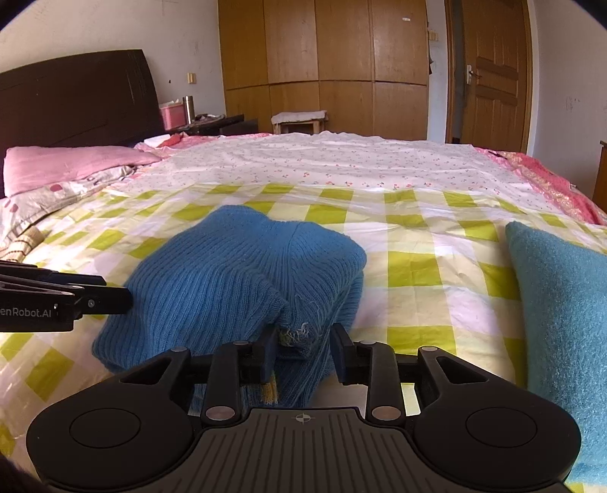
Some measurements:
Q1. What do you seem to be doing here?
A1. I seem to be handling or folding a blue knitted garment on a bed.

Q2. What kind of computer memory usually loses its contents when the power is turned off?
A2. RAM

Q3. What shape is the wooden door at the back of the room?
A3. The door is a tall, upright rectangle.

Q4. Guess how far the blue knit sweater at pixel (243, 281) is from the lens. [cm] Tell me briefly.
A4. 16.2 centimeters.

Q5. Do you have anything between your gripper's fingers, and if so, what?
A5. Part of a blue ribbed knit item is between my fingers, but they look open rather than closed on it.

